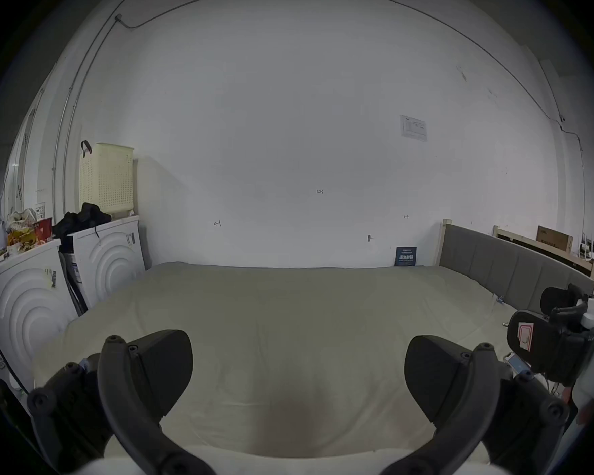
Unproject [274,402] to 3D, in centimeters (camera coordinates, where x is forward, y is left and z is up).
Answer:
(31.2, 5.1, -35.9)

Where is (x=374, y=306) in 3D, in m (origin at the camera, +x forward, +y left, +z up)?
(0.695, -0.313, -0.279)

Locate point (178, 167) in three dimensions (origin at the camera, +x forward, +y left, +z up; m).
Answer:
(1.076, 0.791, 0.478)

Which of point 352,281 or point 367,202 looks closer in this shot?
point 352,281

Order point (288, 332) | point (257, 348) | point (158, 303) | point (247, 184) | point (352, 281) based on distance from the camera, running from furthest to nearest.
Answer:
point (247, 184) > point (352, 281) > point (158, 303) > point (288, 332) > point (257, 348)

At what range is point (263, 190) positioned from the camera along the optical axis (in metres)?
1.12

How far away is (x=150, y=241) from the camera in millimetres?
1169

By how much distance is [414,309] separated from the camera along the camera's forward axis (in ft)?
2.11

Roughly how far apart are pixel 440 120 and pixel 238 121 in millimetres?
1447

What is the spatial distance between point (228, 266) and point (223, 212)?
1.124 feet

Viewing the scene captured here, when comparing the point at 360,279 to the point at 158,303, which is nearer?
the point at 158,303

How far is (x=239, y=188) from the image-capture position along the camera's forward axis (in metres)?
1.11

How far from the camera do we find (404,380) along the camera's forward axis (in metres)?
0.34

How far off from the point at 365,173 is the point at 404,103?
63.9 centimetres

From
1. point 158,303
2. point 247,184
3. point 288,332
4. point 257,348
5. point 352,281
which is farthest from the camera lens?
point 247,184

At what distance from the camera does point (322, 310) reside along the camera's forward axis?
0.69m

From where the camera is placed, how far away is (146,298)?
66.4cm

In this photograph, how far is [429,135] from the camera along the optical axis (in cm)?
102.9

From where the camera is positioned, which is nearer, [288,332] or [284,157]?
[288,332]

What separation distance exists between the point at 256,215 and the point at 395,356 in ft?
3.31

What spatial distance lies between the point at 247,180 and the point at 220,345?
0.92m

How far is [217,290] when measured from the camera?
0.82 meters

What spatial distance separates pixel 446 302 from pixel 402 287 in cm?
24.5
